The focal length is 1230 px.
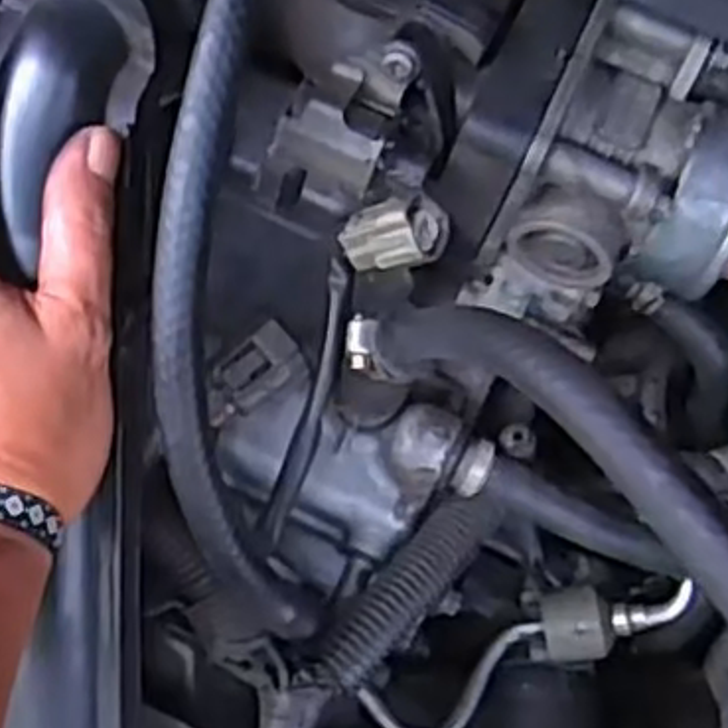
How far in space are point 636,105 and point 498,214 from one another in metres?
0.052

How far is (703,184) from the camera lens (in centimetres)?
36.9

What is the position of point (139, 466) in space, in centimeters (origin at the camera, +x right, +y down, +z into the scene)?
(-7.0, 3.2, 37.9)

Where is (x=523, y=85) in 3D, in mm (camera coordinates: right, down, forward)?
(47, -82, 360)

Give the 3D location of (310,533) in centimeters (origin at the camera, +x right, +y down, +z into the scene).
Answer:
(-2.0, 6.2, 45.9)

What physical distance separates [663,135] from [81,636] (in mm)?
237

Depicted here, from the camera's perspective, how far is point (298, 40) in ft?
1.307

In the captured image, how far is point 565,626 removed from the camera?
477 millimetres

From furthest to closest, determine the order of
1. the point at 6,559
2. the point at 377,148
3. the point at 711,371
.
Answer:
the point at 711,371 → the point at 377,148 → the point at 6,559

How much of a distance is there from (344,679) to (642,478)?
17.6 cm

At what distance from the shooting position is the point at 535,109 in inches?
14.04

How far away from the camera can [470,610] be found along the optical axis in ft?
1.684

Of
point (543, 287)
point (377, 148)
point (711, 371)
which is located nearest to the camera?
point (377, 148)

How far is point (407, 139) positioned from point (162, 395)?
0.105 metres

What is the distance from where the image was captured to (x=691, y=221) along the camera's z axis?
0.372m

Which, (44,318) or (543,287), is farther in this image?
(543,287)

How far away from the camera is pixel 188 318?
0.336 m

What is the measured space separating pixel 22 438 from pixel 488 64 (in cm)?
17.3

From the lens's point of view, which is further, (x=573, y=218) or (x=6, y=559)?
(x=573, y=218)

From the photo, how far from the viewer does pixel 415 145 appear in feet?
1.201

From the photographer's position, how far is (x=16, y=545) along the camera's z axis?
31.9cm

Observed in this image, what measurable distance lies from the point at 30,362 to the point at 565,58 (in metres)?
0.179

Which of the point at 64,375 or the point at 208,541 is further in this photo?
the point at 208,541
